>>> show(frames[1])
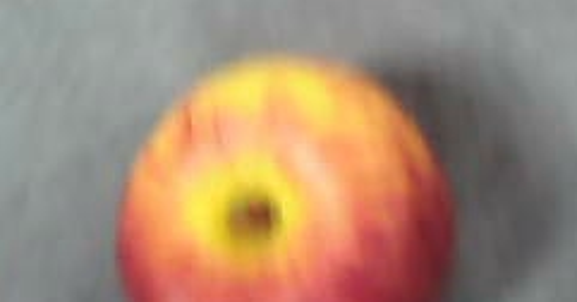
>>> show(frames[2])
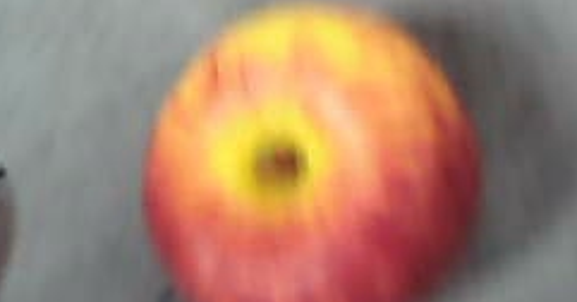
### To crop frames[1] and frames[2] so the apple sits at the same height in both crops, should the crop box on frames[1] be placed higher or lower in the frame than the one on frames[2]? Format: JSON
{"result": "lower"}

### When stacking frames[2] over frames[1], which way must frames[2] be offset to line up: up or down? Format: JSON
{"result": "down"}

